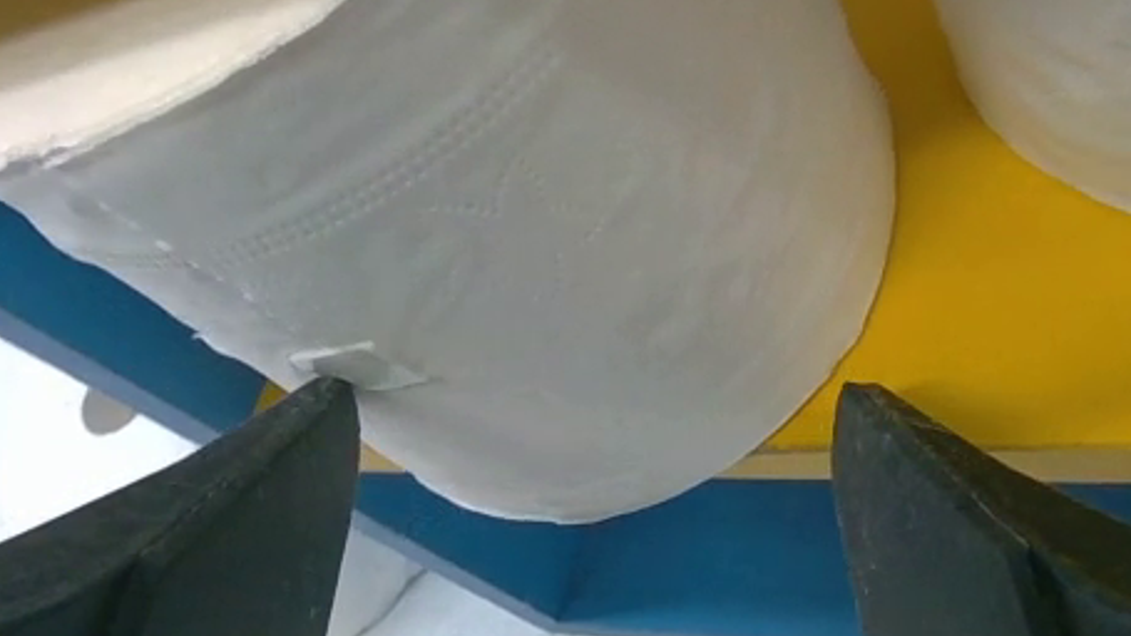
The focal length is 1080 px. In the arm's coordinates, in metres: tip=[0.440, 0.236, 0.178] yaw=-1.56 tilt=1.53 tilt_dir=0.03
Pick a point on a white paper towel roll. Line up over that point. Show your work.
White paper towel roll: at (428, 95)
Where the gripper would land: (594, 401)
Offset right in the image ≈ 0.013 m, ignoring height (the point only appears left of the landing spot because of the viewpoint)
Offset up in the image ≈ 0.001 m
Image right, in the arm's axes = (cos(yaw), sin(yaw)) = (cos(-1.56), sin(-1.56)) = (0.011, -1.000)
Image up, in the arm's axes = (-sin(yaw), cos(yaw)) = (1.000, 0.011)
Move = offset right · image right + offset up · image up = 0.013 · (0.011, -1.000) + 0.001 · (1.000, 0.011) = (0.001, -0.013) m
New position = tip + move = (0.440, 0.236) + (0.001, -0.013) = (0.441, 0.223) m
Distance to move = √(0.001² + (-0.013)²) = 0.013 m
Lined up to begin with (within 0.02 m)? 0.013 < 0.02, so yes
